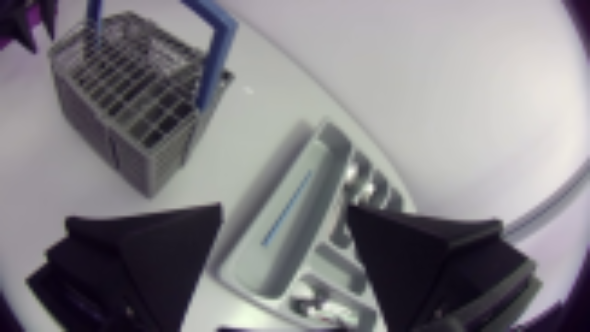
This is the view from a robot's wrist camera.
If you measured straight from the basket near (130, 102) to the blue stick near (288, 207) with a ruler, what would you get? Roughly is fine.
Roughly 10 inches.
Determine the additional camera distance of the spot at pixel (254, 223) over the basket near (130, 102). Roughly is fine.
Roughly 4 inches.
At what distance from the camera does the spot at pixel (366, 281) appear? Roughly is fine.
Roughly 11 inches.
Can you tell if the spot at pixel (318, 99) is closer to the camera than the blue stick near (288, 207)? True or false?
False.
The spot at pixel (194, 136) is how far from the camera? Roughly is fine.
Roughly 8 inches.
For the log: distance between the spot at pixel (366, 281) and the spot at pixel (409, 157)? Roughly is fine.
Roughly 19 inches.
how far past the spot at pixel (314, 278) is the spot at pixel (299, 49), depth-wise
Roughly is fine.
Roughly 14 inches.
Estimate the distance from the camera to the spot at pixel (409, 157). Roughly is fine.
Roughly 24 inches.
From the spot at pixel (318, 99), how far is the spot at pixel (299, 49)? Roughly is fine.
Roughly 7 inches.
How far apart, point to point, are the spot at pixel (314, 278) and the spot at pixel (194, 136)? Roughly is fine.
Roughly 9 inches.
